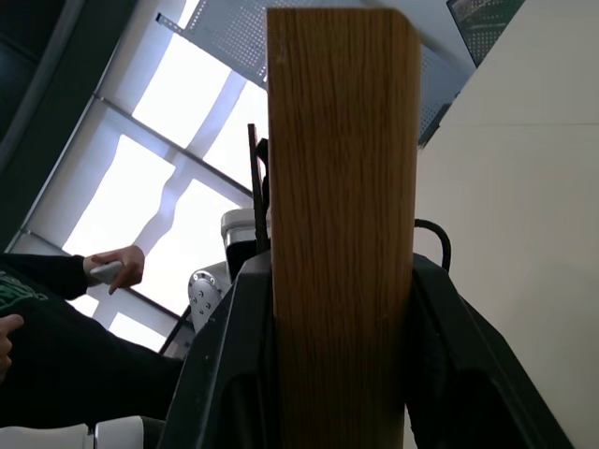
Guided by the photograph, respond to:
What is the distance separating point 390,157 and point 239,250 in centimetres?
16.5

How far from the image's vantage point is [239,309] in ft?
0.224

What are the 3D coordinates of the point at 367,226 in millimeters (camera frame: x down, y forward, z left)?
(0, 69, -13)

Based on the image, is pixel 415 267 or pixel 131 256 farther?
pixel 131 256

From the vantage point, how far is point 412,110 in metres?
0.070

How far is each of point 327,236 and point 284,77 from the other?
0.099ft

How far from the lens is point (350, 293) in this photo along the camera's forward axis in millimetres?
69

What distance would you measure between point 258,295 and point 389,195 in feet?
0.103

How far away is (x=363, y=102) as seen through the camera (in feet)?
0.221

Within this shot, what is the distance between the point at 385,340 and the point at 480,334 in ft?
0.056

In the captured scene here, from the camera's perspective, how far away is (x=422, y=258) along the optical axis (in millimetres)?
84

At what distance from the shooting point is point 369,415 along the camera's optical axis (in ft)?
0.243

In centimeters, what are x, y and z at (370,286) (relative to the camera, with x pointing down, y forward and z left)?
(1.1, 6.9, -1.4)

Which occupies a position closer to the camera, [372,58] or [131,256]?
[372,58]

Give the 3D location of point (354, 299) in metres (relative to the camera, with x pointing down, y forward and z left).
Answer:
(0.014, 0.069, -0.011)

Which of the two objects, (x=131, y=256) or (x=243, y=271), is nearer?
(x=243, y=271)

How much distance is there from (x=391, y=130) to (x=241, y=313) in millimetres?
43

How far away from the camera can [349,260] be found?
6.9 cm

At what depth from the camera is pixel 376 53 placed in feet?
0.219

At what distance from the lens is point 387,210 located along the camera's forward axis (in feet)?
0.226

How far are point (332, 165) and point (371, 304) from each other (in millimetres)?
27
